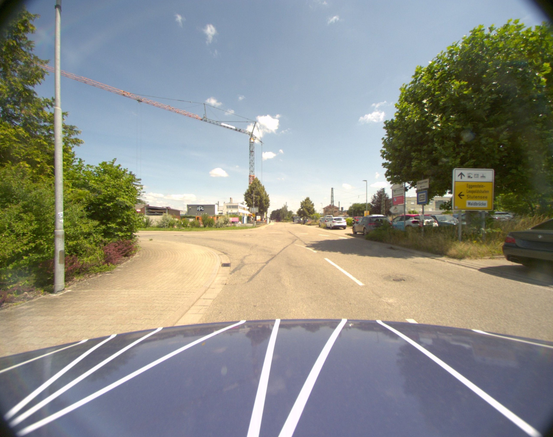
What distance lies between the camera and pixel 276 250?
10030 millimetres

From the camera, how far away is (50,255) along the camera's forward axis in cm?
397

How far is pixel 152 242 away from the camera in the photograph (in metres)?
13.0

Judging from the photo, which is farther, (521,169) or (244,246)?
(244,246)

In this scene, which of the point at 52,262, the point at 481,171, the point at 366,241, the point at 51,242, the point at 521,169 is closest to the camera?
the point at 52,262

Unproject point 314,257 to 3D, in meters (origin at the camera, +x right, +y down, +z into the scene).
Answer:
(1.58, 1.61, 8.01)

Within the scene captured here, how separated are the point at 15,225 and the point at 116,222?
8.53 feet

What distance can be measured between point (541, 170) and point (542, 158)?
47cm

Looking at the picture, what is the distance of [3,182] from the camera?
470 cm

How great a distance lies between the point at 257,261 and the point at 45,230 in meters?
5.68

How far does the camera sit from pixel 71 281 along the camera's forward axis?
4.93 metres

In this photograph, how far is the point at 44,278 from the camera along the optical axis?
4.29 meters

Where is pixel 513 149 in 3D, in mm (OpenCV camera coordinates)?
(8567, -2492, 7036)

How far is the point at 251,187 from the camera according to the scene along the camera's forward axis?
47264 mm

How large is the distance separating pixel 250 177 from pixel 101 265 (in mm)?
53895

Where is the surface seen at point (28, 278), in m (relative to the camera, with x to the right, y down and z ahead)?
(-5.36, 1.31, 4.29)

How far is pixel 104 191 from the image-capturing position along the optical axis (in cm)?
681

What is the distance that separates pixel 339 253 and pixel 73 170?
11.5 meters

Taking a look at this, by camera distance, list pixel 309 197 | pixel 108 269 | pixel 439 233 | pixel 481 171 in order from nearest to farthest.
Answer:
pixel 108 269 → pixel 481 171 → pixel 439 233 → pixel 309 197

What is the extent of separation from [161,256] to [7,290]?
4420 mm

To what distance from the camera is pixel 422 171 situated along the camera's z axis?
7765mm

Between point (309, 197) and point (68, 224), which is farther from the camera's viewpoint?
point (309, 197)

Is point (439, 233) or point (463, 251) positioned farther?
point (439, 233)
